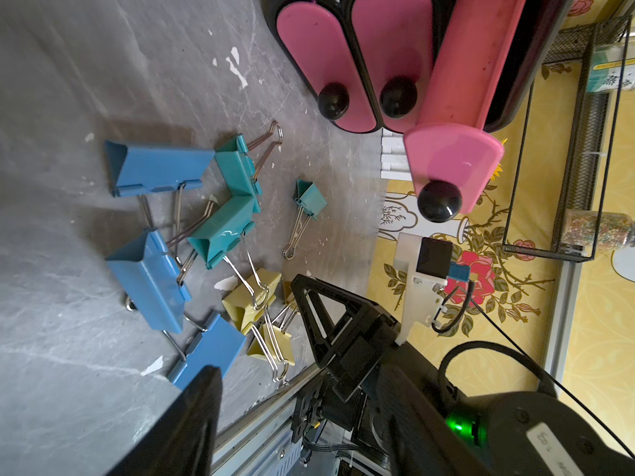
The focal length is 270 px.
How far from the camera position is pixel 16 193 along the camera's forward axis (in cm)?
9.2

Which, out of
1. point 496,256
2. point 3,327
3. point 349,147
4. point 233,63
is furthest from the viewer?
point 496,256

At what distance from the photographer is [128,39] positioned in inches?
4.57

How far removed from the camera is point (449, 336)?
0.696 meters

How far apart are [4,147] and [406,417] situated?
157 mm

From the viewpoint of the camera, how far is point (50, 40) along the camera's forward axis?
92 millimetres

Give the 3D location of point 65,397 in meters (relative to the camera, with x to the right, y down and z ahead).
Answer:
(-0.122, 0.072, 0.119)

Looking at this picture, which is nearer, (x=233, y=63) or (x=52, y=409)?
(x=52, y=409)

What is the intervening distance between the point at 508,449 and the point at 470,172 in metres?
0.140

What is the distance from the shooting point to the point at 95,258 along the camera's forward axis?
4.74 inches

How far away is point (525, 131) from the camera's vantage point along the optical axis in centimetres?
66.3

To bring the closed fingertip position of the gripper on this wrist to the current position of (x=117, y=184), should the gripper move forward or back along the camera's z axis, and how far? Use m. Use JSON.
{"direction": "forward", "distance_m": 0.021}

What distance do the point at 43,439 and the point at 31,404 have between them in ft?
0.065

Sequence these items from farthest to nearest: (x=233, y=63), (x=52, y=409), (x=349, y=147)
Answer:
(x=349, y=147)
(x=233, y=63)
(x=52, y=409)

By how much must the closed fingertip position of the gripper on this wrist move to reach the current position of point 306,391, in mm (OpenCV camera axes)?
(-10, 162, 300)

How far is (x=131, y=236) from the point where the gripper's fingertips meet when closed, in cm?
11.1

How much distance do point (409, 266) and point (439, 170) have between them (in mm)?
85

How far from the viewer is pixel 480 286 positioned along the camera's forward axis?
2.251 ft

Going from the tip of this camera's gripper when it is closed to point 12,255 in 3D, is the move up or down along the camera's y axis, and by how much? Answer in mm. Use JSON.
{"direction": "up", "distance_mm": 41}

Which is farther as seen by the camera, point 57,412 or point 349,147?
point 349,147

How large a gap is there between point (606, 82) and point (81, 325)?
86.3 cm

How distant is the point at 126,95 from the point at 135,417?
0.174m

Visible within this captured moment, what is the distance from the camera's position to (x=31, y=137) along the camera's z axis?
9.3 centimetres

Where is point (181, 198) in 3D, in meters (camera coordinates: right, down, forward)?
(-0.082, -0.023, 0.152)

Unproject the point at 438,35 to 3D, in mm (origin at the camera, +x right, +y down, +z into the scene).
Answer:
(80, -127, 181)

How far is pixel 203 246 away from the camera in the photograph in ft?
0.541

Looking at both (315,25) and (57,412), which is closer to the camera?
(57,412)
